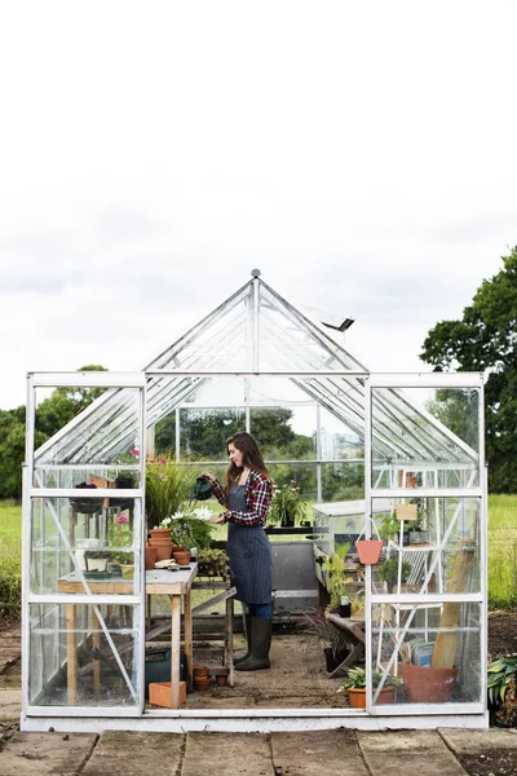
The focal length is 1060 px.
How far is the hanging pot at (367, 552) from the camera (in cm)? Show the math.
Opposite edges: (355, 547), (382, 547)
True size: about 16.3 cm
Apparent size = 382 - 355 = 27 px
Depth = focal length * true size / apparent size = 1060 * 16.3 / 27 = 639.9 cm
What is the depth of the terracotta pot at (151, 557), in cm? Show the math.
Opposite edges: (150, 545), (150, 570)
True size: about 17.3 cm
Apparent size = 570 - 545 = 25 px
Depth = focal length * true size / apparent size = 1060 * 17.3 / 25 = 733.5 cm
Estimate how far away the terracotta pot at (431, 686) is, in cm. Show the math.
Opposite edges: (399, 671), (457, 675)
True size: about 36.0 cm
Apparent size = sqrt((457 - 399)^2 + (675 - 671)^2) = 58 px
Depth = focal length * true size / apparent size = 1060 * 36.0 / 58 = 657.9 cm
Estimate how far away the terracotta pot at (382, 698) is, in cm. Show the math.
Opposite edges: (347, 698), (395, 695)
True size: about 30.4 cm
Apparent size = sqrt((395 - 347)^2 + (698 - 695)^2) = 48 px
Depth = focal length * true size / apparent size = 1060 * 30.4 / 48 = 671.3 cm
